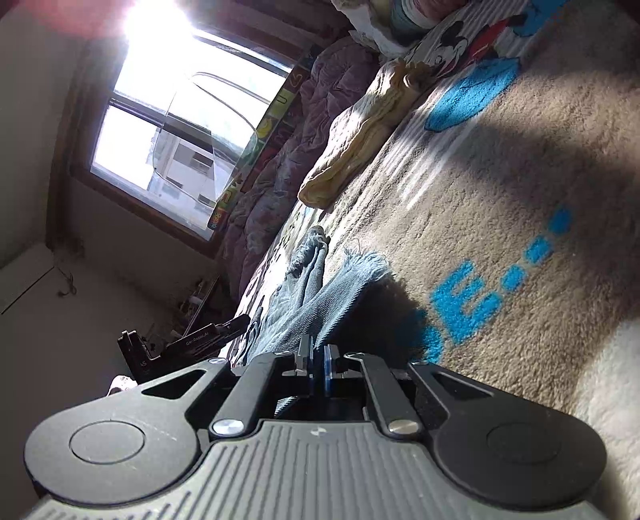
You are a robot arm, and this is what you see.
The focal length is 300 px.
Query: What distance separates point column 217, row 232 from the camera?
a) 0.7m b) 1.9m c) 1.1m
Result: b
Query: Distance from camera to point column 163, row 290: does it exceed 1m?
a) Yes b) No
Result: a
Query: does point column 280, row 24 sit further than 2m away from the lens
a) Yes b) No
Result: b
